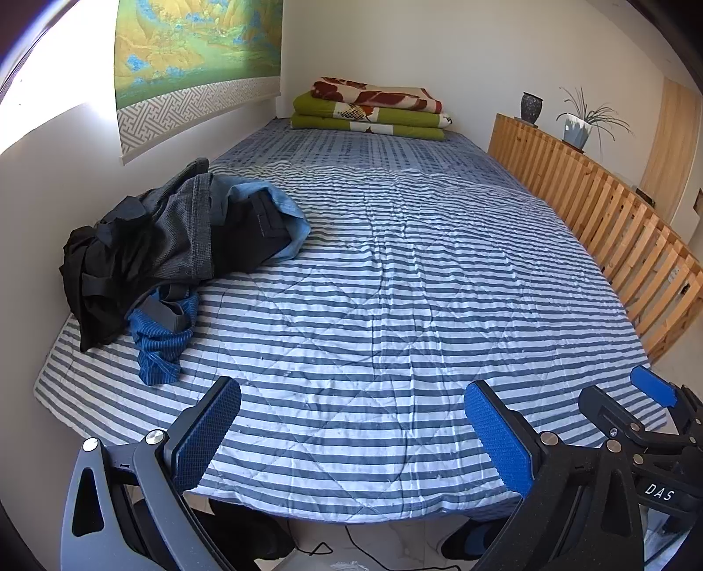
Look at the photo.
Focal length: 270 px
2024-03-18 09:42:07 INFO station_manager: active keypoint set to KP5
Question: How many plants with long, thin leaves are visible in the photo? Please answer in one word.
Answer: One

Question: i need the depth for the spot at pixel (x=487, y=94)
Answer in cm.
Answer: Around 132.9 cm.

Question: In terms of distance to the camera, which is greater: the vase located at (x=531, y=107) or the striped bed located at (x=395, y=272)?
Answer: I think the vase.

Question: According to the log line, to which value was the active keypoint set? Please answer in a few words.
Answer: It was set to KP5.

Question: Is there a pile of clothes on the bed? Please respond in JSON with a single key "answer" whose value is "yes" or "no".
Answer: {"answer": "yes"}

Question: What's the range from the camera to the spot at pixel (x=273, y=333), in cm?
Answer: I'd estimate 37.4 cm.

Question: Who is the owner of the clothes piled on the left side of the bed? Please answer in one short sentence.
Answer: The photo does not show who owns the clothes.

